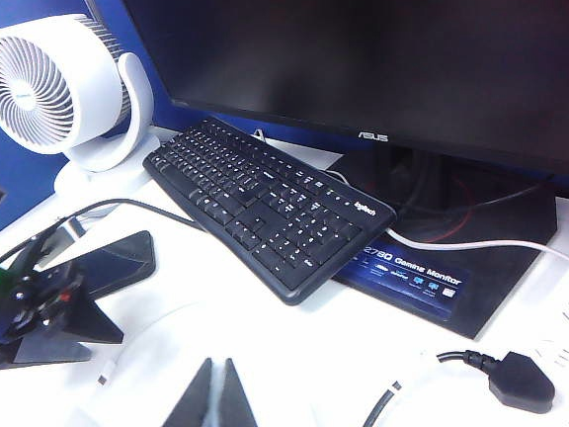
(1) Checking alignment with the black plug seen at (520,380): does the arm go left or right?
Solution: right
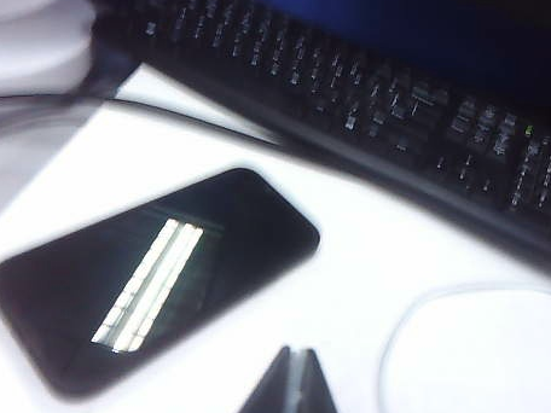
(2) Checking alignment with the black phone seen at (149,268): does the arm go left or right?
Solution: left
